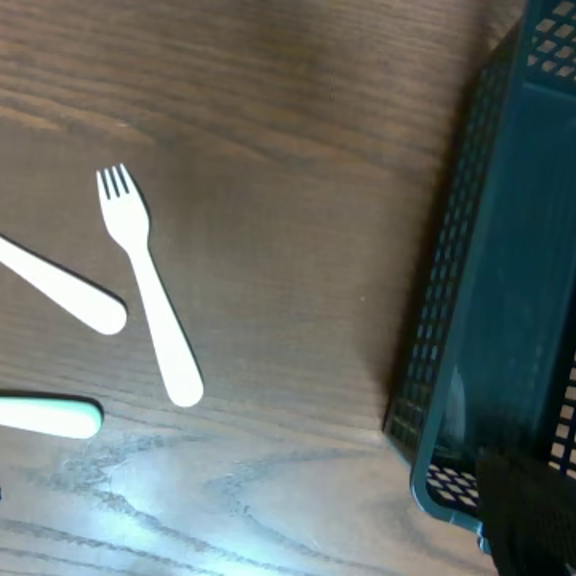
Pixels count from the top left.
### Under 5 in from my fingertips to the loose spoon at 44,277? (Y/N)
N

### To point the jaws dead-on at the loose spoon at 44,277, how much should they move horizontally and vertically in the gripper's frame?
left 4.6 in; down 2.6 in

